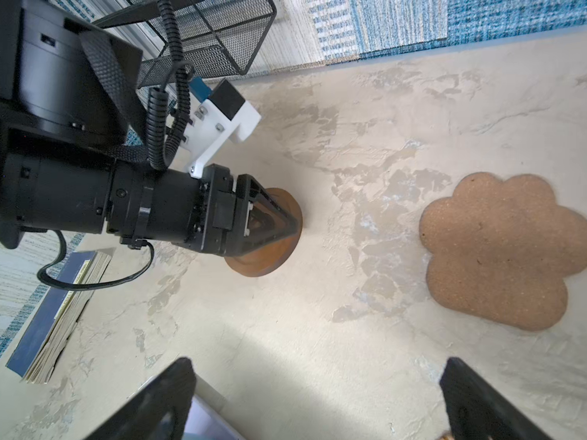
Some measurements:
Query: Q: lateral offset of the tan coaster at (x=505, y=243) from the end effector's fingertips. In centimeters, please.
Result: Right: 15.2 cm
Query: How far ahead of the fingertips is the brown wooden disc at (x=257, y=263), measured along the gripper's pointing direction in centimeters?
Result: Roughly 18.5 cm
Query: The gripper must shift which way to line up with the brown wooden disc at (x=257, y=263), left or right?
Result: Left
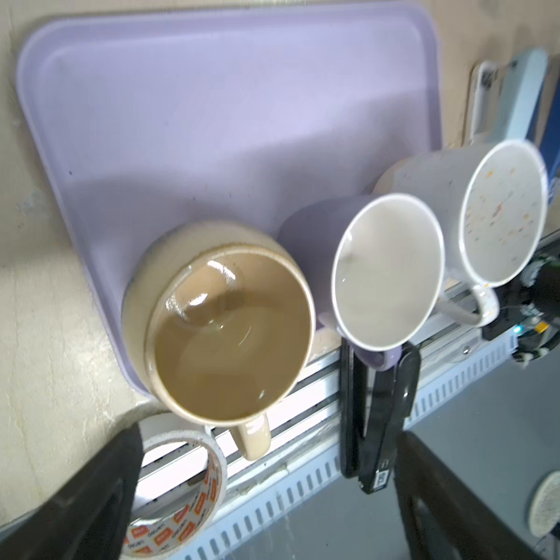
Query: Q: lateral offset of the lavender mug from the end effector's fingertips. In centimeters, please.
Result: Right: 8.6 cm
Query: How far ahead of the fingertips is the lavender mug, measured along the gripper's pointing direction in centimeters?
Result: Roughly 14.4 cm
